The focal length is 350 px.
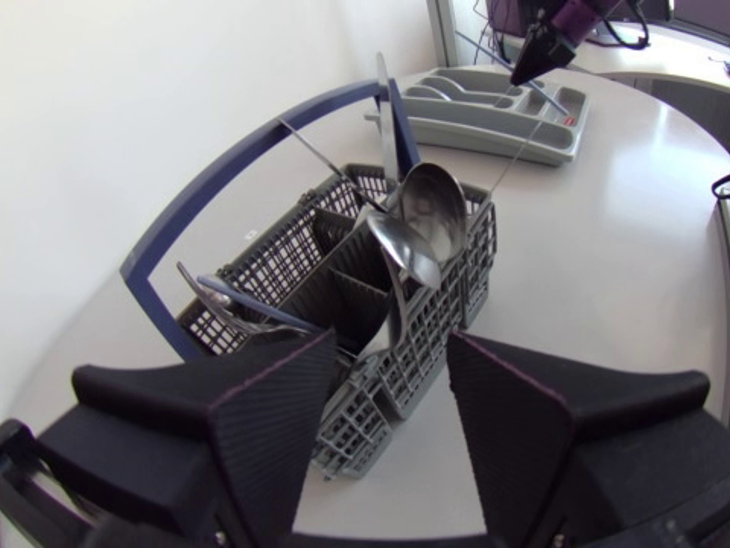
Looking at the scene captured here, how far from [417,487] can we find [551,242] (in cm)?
28.1

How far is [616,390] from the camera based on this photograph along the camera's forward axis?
0.144 ft

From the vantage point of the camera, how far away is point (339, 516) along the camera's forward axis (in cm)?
21.8

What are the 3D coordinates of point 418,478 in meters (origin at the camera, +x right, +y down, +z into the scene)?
(0.038, 0.155, 0.226)

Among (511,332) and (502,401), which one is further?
(511,332)

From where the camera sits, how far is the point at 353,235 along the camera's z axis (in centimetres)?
24.9

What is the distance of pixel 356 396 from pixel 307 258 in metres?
0.17

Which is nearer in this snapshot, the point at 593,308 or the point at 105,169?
the point at 593,308

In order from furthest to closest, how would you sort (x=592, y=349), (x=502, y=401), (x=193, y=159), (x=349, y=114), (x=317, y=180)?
(x=349, y=114) > (x=193, y=159) > (x=317, y=180) > (x=592, y=349) > (x=502, y=401)

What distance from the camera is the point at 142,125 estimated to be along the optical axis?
20.64 inches

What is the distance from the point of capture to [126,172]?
0.53 m

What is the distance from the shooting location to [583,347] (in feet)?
0.83

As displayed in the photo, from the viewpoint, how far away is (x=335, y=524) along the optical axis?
21.4 centimetres

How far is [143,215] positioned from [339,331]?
56.4cm

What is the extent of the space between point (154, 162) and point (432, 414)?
0.66 m

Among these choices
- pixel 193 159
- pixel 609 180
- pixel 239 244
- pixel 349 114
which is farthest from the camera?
pixel 349 114

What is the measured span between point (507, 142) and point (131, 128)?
66.4 centimetres

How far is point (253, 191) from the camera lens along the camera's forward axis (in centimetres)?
59.4

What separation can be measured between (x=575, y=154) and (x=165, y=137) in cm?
72.9

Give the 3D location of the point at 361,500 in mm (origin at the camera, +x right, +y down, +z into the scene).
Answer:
(-6, 174, 224)

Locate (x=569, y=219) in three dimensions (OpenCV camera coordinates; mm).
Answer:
(240, -61, 351)

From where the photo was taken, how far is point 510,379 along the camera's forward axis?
0.06 metres
